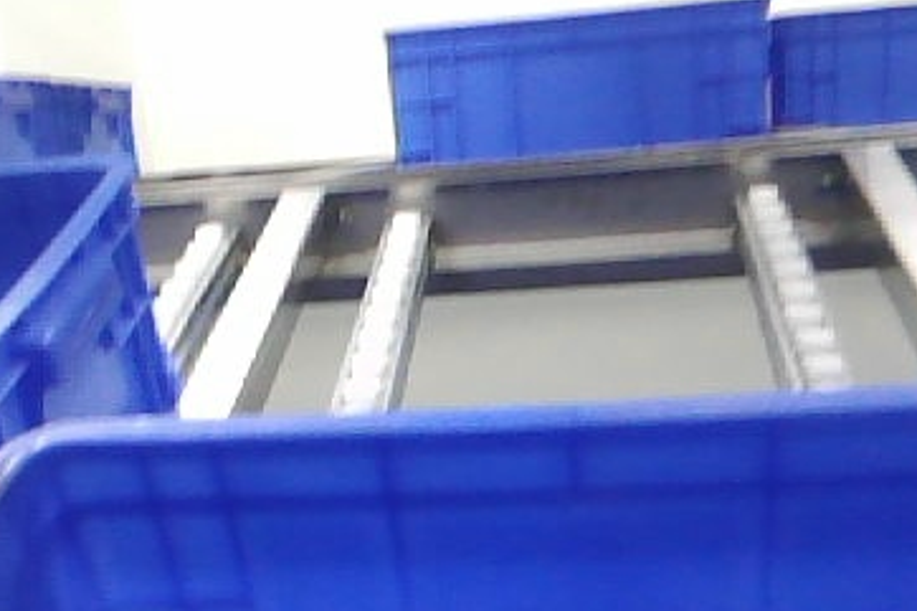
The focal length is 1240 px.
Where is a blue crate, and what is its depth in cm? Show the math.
Location: (632, 79)
Endpoints: (395, 101), (766, 65)
Apparent span = √((766 - 395)² + (101 - 65)²) = 373 px
Real span ≈ 39.0 cm
Distance from the camera = focal length × real span / apparent span = 1240 × 39.0 / 373 = 129.7 cm
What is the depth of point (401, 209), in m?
1.05
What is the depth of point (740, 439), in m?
0.43
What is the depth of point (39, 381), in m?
0.59
